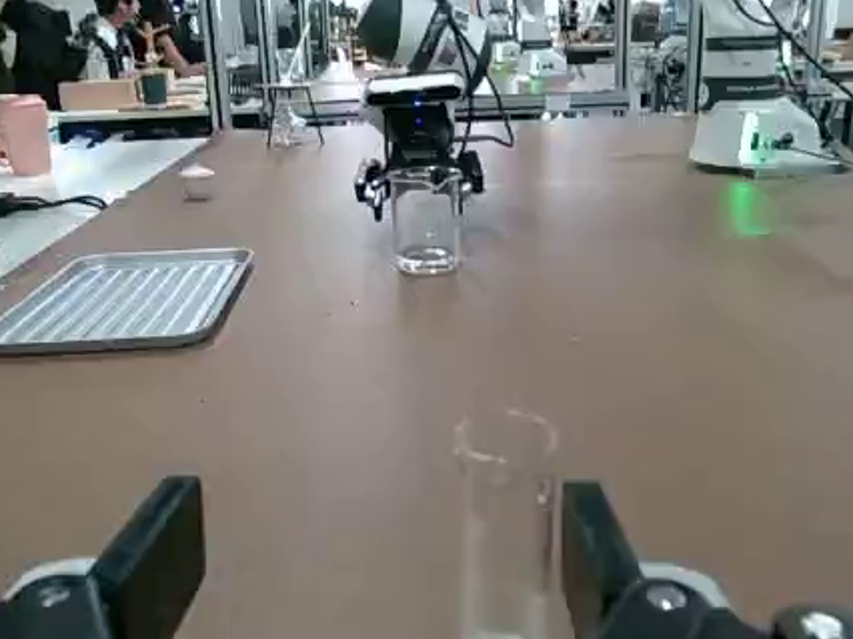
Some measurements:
1. In the direction the gripper is pointing, how far off is the test tube @ (x=503, y=559)? I need it in centimetres.
8.4 centimetres ahead.
2. Which way should I jog the tool to line it up with the test tube @ (x=503, y=559), left or right?
The answer is right.
3. Based on the wrist camera, what up or down move of the end effector aligns it with the test tube @ (x=503, y=559)? I need it in centimetres.
You need 5.9 centimetres down.
